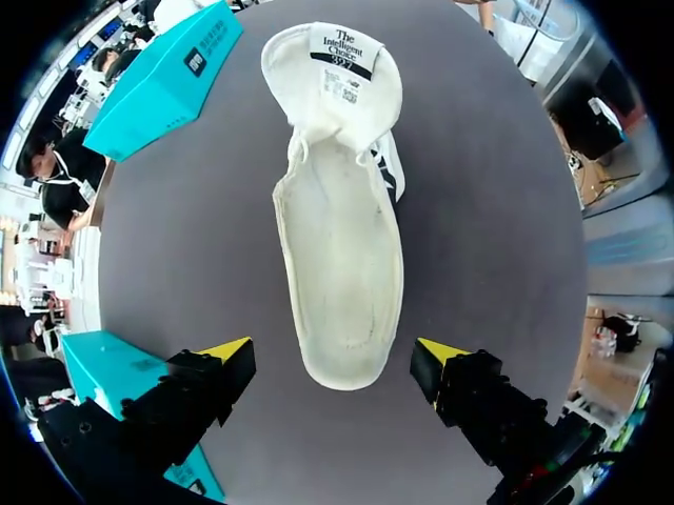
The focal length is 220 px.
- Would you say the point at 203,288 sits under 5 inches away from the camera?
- No
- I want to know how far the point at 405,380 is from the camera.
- ~8.1 inches
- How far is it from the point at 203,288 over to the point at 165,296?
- ~3.3 inches
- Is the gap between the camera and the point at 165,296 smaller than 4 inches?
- No
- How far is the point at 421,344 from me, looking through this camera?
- ~3.6 inches
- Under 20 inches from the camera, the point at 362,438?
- Yes
